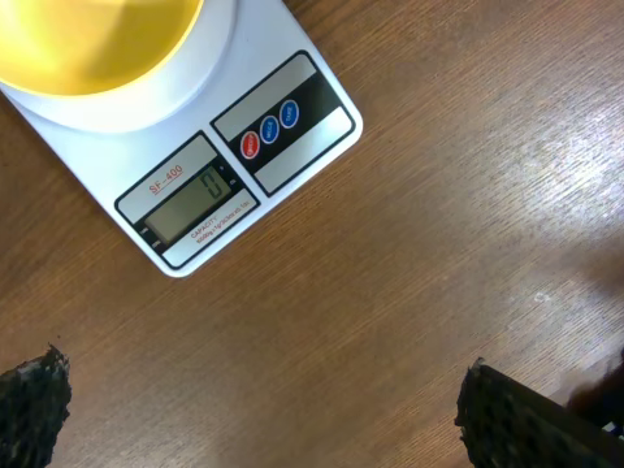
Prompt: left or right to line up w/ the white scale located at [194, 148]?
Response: It's left for the white scale located at [194, 148].

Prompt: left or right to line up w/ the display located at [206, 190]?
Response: It's left for the display located at [206, 190].

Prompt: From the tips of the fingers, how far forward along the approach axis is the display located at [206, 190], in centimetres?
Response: About 16.5 centimetres along the axis.

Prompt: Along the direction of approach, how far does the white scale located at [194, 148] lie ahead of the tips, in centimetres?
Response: Still 16.9 centimetres.

